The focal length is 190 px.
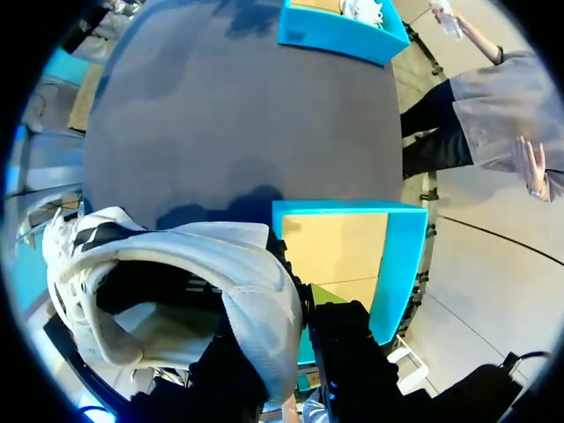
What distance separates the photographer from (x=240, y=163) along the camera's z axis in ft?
1.21

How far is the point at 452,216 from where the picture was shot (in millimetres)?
1118

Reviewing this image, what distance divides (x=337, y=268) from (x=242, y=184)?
0.30m

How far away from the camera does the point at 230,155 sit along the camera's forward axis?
1.185ft

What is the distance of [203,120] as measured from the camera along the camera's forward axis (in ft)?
1.09

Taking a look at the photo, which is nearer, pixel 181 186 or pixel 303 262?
pixel 181 186

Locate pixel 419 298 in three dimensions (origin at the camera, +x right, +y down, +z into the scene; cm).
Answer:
(136.7, 89.5, 155.5)

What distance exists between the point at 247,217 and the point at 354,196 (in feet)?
0.83

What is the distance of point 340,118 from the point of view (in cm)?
38.0

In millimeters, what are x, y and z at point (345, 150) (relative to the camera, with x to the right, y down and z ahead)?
(119, -153, 398)

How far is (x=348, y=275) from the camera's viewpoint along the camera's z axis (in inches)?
18.18

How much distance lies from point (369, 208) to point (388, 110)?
318 millimetres

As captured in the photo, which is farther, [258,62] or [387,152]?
[387,152]

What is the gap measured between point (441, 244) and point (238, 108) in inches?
70.32

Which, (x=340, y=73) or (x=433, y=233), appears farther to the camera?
(x=433, y=233)

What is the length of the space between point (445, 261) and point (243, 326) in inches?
71.80

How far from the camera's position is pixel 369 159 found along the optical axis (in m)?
0.41

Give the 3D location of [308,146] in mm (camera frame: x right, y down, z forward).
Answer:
(31, -152, 383)

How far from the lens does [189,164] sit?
1.145 feet

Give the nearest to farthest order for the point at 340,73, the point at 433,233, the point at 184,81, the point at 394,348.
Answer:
the point at 184,81
the point at 340,73
the point at 433,233
the point at 394,348

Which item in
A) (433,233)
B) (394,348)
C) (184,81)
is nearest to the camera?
(184,81)

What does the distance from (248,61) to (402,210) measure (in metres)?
0.47

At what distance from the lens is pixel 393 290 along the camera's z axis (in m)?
0.41
